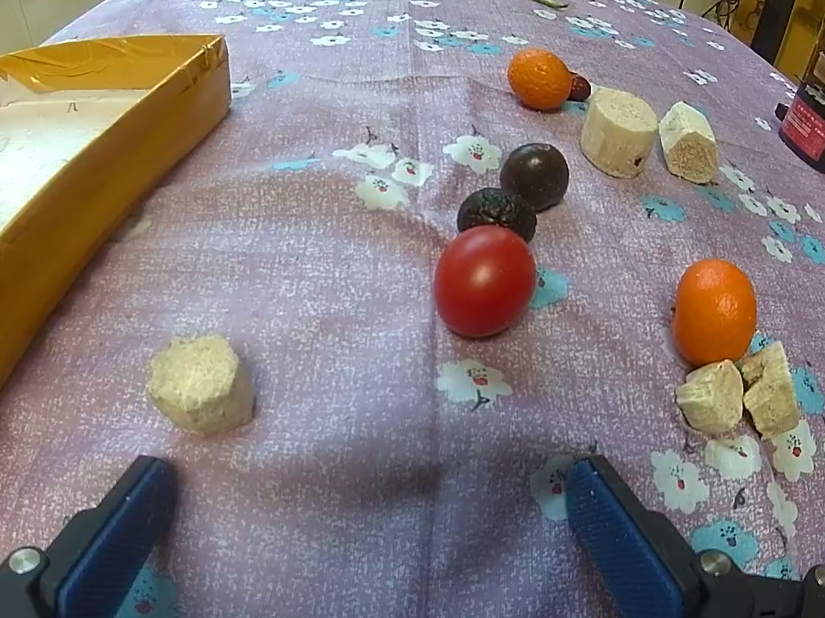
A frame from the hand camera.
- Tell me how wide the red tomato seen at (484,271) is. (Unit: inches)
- Approx. 1in
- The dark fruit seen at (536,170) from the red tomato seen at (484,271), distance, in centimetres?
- Approx. 6cm
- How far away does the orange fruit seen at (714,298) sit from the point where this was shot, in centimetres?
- Approx. 11cm
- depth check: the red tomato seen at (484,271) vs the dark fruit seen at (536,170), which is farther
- The dark fruit
